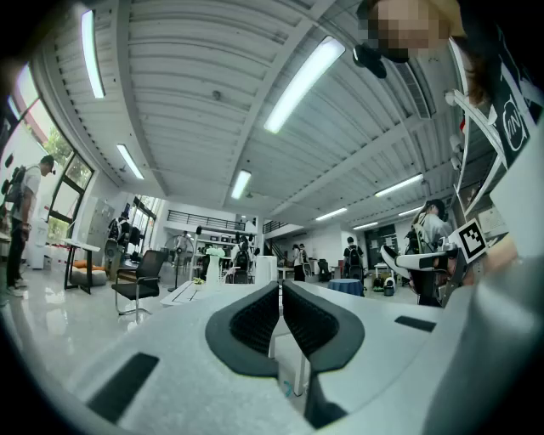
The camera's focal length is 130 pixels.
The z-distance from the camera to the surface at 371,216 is 16.0 feet.
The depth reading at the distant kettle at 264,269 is 2.4 feet.
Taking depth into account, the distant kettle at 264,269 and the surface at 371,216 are 19.7 feet apart.
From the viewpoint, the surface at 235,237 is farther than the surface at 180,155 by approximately 5.5 feet.
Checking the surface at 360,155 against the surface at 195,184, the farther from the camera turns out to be the surface at 195,184.
